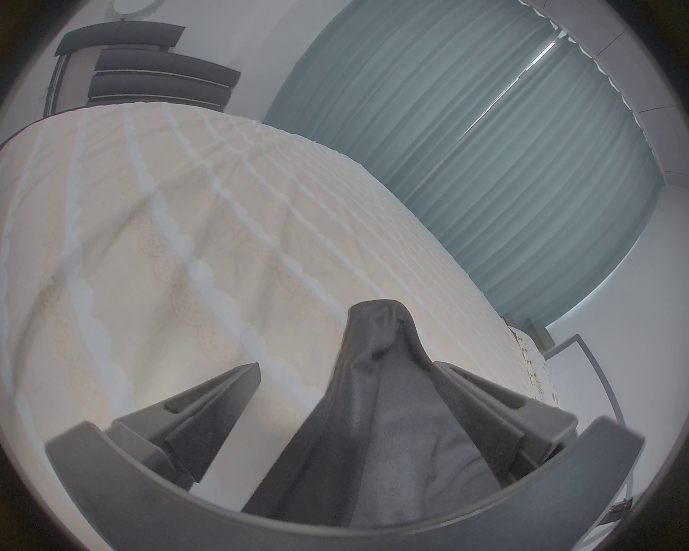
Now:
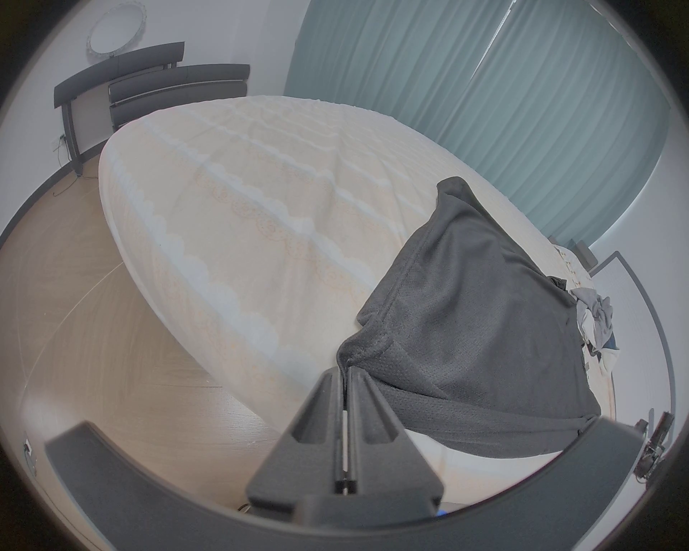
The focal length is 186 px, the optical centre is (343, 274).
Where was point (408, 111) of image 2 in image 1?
[383, 162]
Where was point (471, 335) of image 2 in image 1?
out of view
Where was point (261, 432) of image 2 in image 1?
out of view
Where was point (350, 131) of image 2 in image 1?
[229, 173]
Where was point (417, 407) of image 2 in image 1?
out of view
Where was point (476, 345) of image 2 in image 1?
out of view
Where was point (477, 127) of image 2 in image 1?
[451, 193]
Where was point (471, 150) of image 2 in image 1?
[439, 216]
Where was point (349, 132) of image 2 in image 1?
[221, 175]
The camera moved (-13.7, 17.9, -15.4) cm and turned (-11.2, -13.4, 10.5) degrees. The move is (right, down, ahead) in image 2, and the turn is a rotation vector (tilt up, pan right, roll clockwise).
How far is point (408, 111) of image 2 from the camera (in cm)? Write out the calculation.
In image 1: (383, 162)
Lens distortion: too large to triangulate
Depth ≈ 112.8 cm
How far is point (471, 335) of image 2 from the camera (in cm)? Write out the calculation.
In image 1: out of view, so can't triangulate
Depth ≈ 12.6 cm
